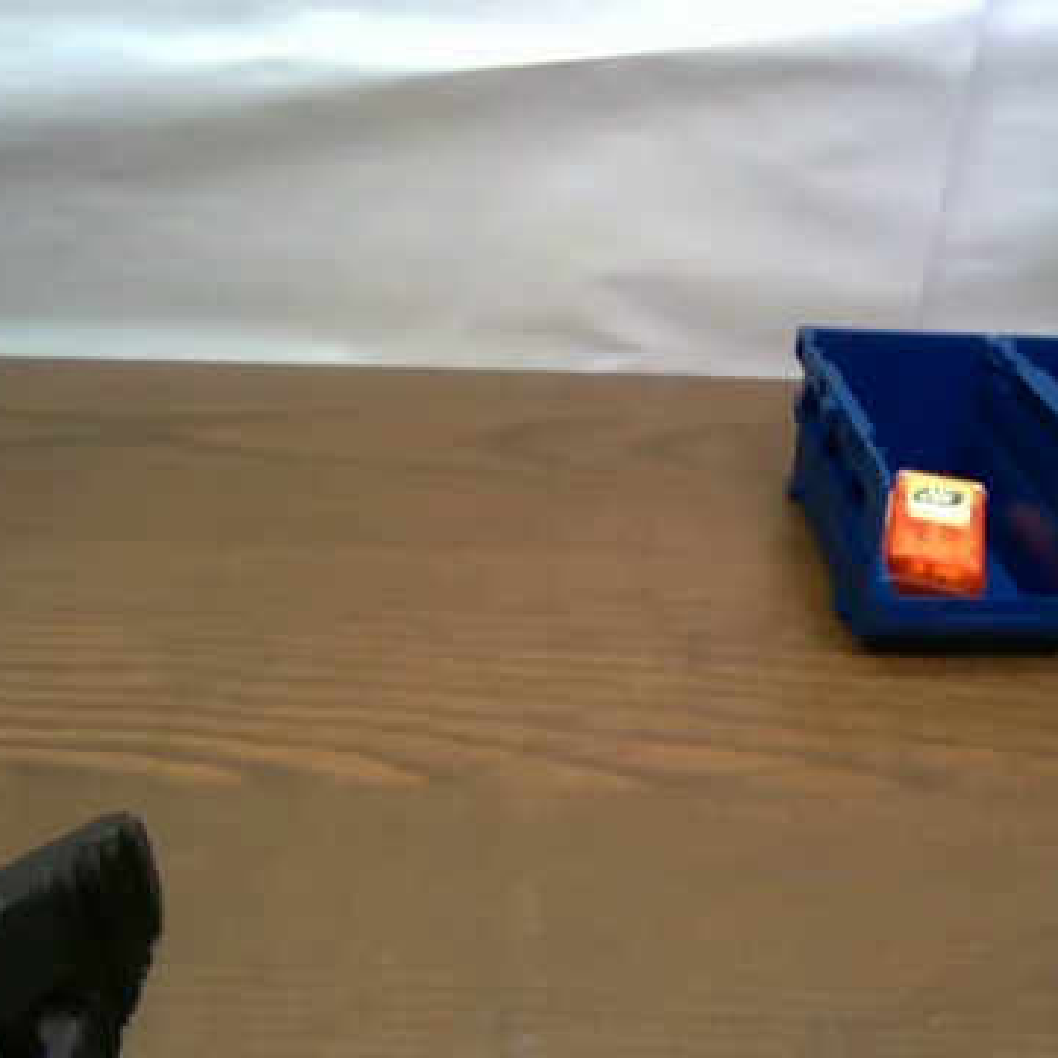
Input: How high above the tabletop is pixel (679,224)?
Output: about 3.8 inches
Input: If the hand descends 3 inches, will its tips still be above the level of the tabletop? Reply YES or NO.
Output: YES
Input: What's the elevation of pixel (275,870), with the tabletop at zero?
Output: about 0.0 inches
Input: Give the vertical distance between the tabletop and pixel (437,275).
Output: about 2.4 inches
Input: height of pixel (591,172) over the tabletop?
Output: about 4.9 inches
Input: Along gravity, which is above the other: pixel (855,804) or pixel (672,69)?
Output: pixel (672,69)
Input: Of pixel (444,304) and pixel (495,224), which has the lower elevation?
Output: pixel (444,304)
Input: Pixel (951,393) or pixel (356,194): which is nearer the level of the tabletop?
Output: pixel (951,393)
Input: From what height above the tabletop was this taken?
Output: about 9.8 inches
